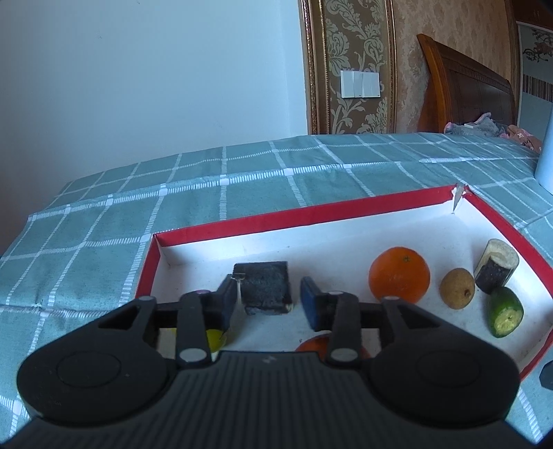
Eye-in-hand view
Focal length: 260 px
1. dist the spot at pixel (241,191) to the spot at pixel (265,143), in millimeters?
194
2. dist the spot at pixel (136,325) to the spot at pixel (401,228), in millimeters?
236
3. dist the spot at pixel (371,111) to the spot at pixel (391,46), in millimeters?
277
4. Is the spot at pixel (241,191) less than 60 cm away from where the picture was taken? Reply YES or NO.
YES.
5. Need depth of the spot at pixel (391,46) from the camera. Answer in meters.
0.69
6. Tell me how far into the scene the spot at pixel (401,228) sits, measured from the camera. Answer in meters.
0.23
